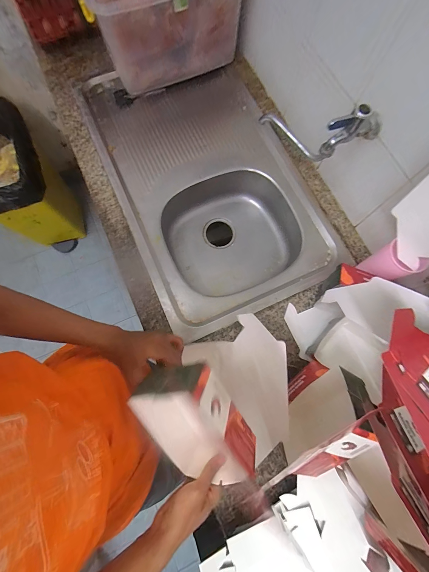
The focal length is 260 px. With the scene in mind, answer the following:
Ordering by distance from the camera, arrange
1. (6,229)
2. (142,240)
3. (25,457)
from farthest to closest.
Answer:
(6,229)
(142,240)
(25,457)

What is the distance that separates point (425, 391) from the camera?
331mm

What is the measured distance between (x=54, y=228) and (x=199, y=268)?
41.89 inches

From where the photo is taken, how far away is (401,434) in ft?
1.361

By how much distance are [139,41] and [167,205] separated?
41.5cm

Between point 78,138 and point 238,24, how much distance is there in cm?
55.4

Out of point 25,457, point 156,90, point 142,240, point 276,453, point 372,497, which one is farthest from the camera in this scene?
point 156,90

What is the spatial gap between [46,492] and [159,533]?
18.0 cm

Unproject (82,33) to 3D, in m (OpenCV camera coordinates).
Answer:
(-0.451, -0.860, 0.875)

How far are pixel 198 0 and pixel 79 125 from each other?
18.01 inches

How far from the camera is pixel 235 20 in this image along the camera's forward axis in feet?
2.280

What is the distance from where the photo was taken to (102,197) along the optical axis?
722mm

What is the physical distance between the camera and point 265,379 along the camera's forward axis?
507mm

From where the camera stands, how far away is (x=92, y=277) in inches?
62.42

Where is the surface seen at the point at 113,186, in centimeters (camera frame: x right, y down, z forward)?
(-28.9, -28.5, 73.5)

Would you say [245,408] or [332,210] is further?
[332,210]

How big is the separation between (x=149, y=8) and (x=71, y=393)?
0.845 metres

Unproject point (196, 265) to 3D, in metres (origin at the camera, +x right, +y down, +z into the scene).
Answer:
(-0.057, -0.066, 0.821)

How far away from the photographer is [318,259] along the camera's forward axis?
690mm

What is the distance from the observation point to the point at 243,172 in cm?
76.5

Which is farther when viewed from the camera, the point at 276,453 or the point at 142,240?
the point at 142,240

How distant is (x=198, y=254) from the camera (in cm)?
83.4
